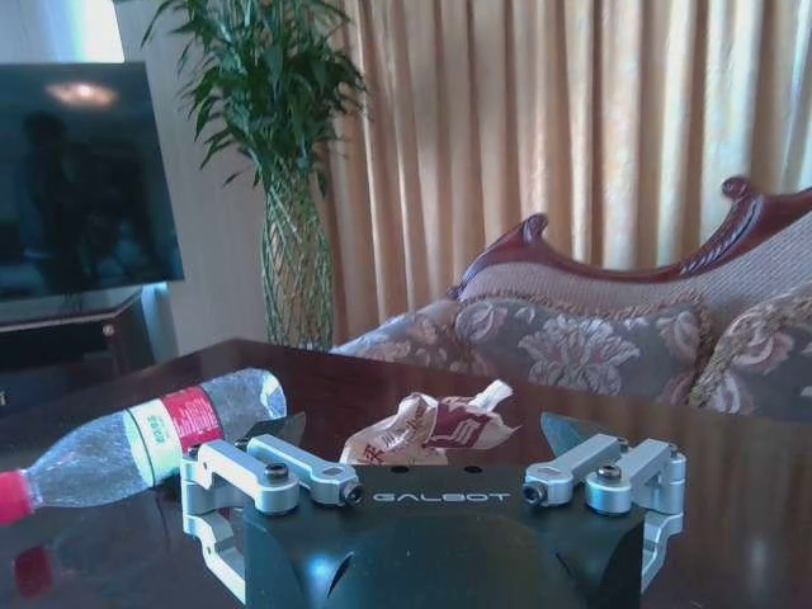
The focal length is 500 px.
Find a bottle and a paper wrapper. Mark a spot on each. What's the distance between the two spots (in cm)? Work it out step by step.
Bottle: pixel (122, 453), depth ≈ 35.8 cm
Paper wrapper: pixel (426, 425), depth ≈ 32.2 cm
Difference across the image ≈ 22.1 cm
Depth difference = 35.8 − 32.2 = 3.6 cm
Total distance = √(difference across the image² + depth difference²) = √(22.1² + 3.6²) = 22.4 cm
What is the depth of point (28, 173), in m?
2.00
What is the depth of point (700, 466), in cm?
34.5
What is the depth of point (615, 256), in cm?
204.1
